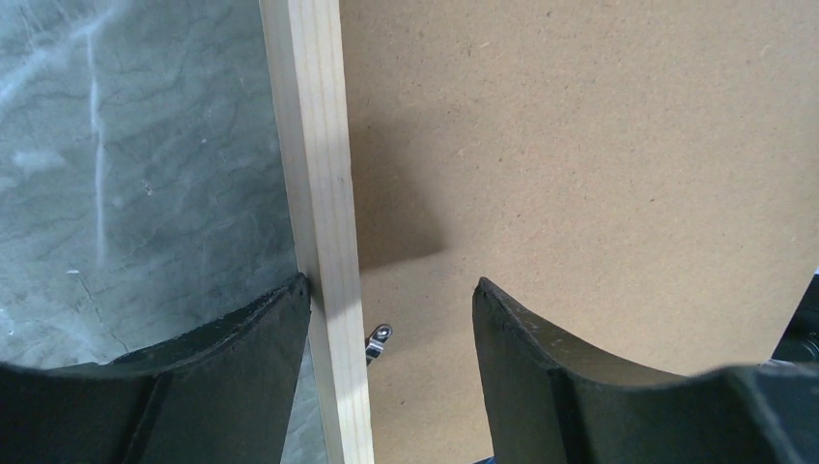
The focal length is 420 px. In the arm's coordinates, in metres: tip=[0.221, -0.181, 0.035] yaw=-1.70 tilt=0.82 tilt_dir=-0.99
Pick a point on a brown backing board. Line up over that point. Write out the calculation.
Brown backing board: at (584, 137)
Spot straight below the gripper: (364, 266)
Gap right in the picture: about 0.098 m
Gap up in the picture: about 0.044 m
Picture right, in the arm's axes = (cos(yaw), sin(yaw)) = (cos(-1.70), sin(-1.70)) = (-0.129, -0.992)
Picture up, in the arm's axes = (-sin(yaw), cos(yaw)) = (0.992, -0.129)
Move = gap right * picture right + gap up * picture up = 0.098 * (-0.129, -0.992) + 0.044 * (0.992, -0.129) = (0.031, -0.103) m
New position = tip + move = (0.221, -0.181) + (0.031, -0.103) = (0.252, -0.284) m
Distance to move = sqrt(0.031^2 + (-0.103)^2) = 0.108 m
Lined up before moving (within 0.02 m)? 0.108 >= 0.02, so no
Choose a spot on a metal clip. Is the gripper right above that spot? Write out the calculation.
Metal clip: at (374, 343)
Spot straight below the gripper: (364, 266)
Gap right in the picture: about 0.003 m
Gap up in the picture: about -0.038 m
Picture right, in the arm's axes = (cos(yaw), sin(yaw)) = (cos(-1.70), sin(-1.70)) = (-0.129, -0.992)
Picture up, in the arm's axes = (-sin(yaw), cos(yaw)) = (0.992, -0.129)
Move = gap right * picture right + gap up * picture up = 0.003 * (-0.129, -0.992) + (-0.038) * (0.992, -0.129) = (-0.038, 0.002) m
New position = tip + move = (0.221, -0.181) + (-0.038, 0.002) = (0.183, -0.179) m
Distance to move = sqrt((-0.038)^2 + 0.002^2) = 0.038 m
Lined up (within 0.02 m)? 0.038 >= 0.02, so no
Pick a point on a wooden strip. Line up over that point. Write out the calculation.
Wooden strip: at (302, 24)
Spot straight below the gripper: (364, 266)
Gap right in the picture: about -0.026 m
Gap up in the picture: about 0.082 m
Picture right, in the arm's axes = (cos(yaw), sin(yaw)) = (cos(-1.70), sin(-1.70)) = (-0.129, -0.992)
Picture up, in the arm's axes = (-sin(yaw), cos(yaw)) = (0.992, -0.129)
Move = gap right * picture right + gap up * picture up = -0.026 * (-0.129, -0.992) + 0.082 * (0.992, -0.129) = (0.085, 0.015) m
New position = tip + move = (0.221, -0.181) + (0.085, 0.015) = (0.306, -0.166) m
Distance to move = sqrt(0.085^2 + 0.015^2) = 0.086 m
Lined up before moving (within 0.02 m)? 0.086 >= 0.02, so no
